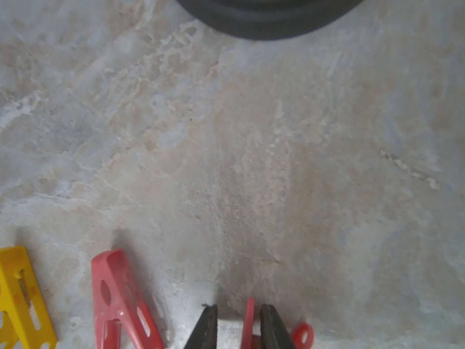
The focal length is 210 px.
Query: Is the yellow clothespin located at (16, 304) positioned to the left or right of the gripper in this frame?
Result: To center on the yellow clothespin located at (16, 304), the arm must translate left.
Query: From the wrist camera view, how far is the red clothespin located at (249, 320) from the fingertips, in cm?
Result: The gap from the gripper tips to the red clothespin located at (249, 320) is around 0.5 centimeters.
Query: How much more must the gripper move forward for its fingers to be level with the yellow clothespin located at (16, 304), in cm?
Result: The axial distance from the jaws to the yellow clothespin located at (16, 304) is 0.6 centimeters.
